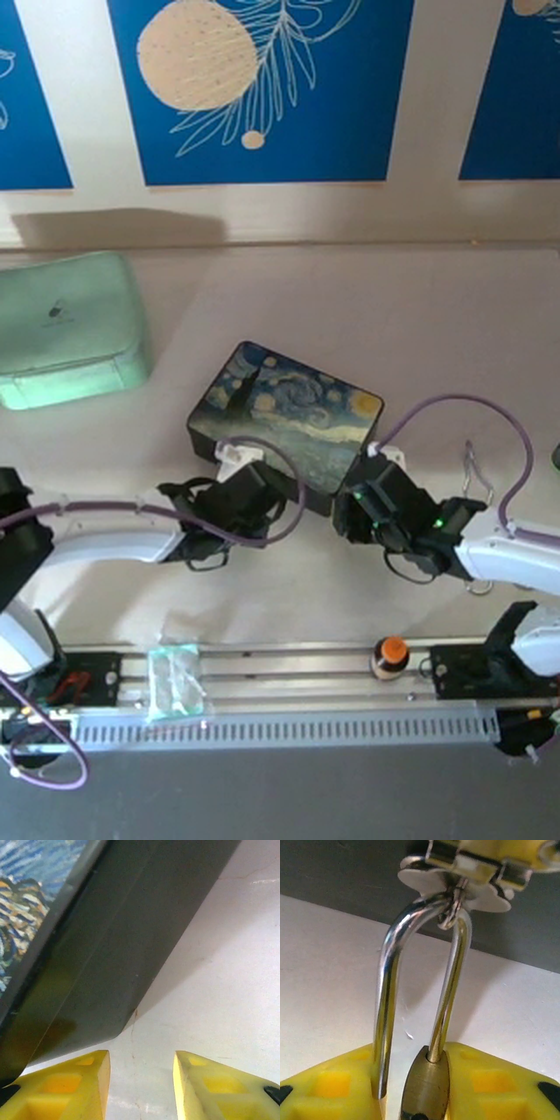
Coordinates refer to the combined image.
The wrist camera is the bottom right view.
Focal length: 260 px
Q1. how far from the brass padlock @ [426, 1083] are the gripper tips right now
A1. From the fingertips, the distance to the brass padlock @ [426, 1083] comes to 1.4 cm.

